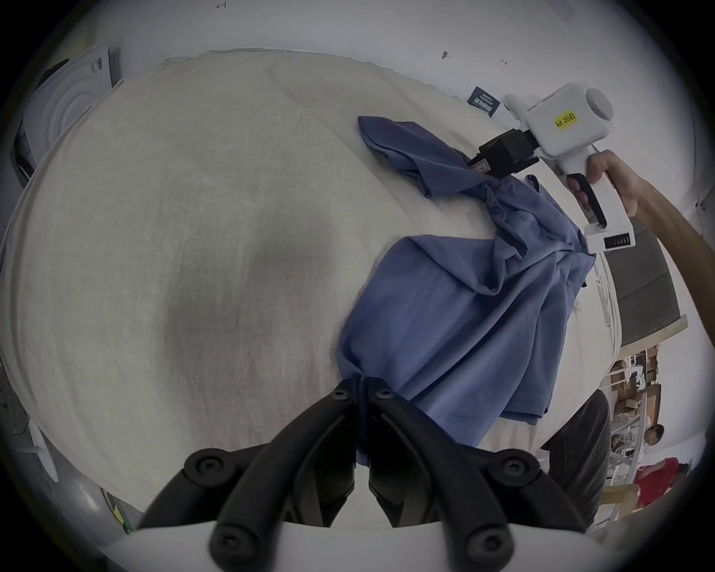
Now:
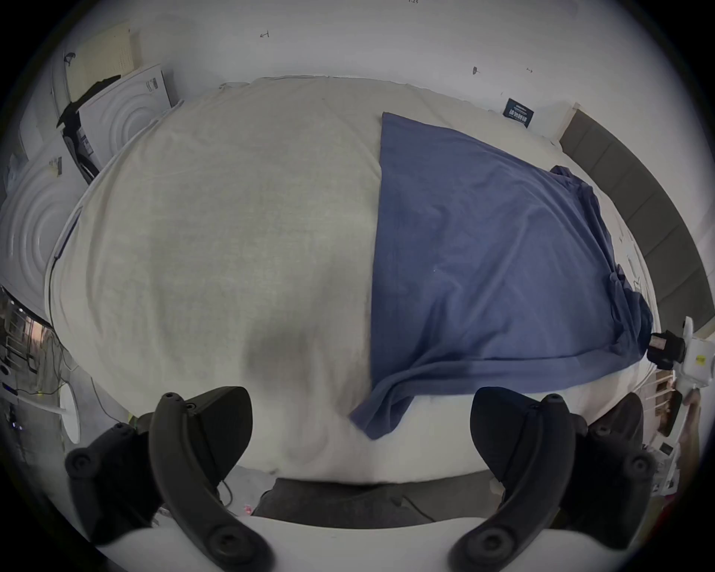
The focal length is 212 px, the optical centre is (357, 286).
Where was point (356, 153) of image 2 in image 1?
[300, 137]
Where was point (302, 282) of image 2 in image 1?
[219, 363]
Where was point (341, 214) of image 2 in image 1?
[270, 237]
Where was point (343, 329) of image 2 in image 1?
hidden
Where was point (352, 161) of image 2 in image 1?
[293, 148]
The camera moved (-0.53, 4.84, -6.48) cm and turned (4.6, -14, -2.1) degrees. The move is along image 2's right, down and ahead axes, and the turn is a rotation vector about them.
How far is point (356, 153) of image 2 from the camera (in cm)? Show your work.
In image 1: (300, 137)
Lens distortion: too large to triangulate
Depth by eye ≈ 24.5 cm
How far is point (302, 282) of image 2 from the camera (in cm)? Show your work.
In image 1: (219, 363)
Lens distortion: too large to triangulate
Depth by eye ≈ 16.5 cm
